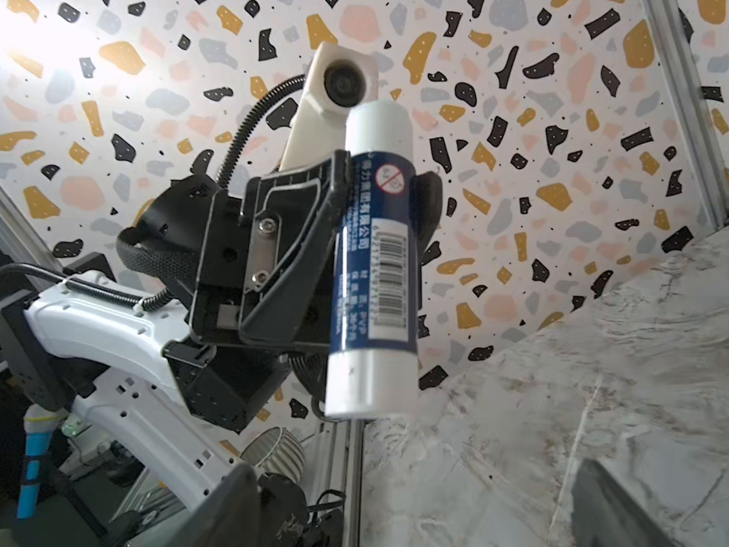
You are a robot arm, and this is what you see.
Input: Estimate how far from the lens the glue stick @ (376,253) is. (Unit: metres) Tell me briefly.
Output: 0.121 m.
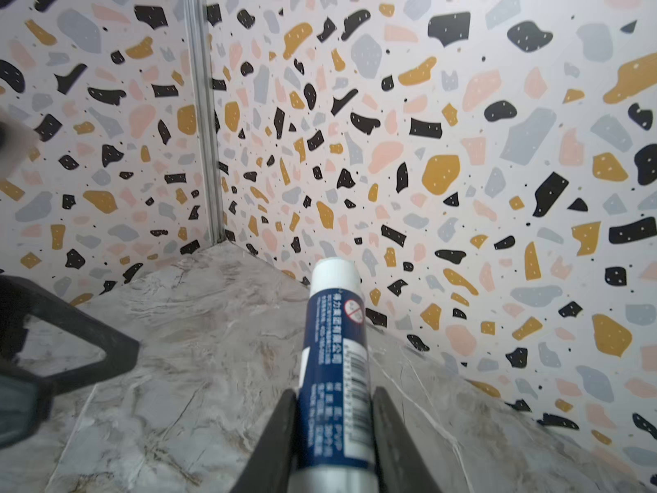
Input: Estimate how far from the lens the glue stick @ (334,325) is. (Unit: metres) Tell me briefly.
Output: 0.101 m.
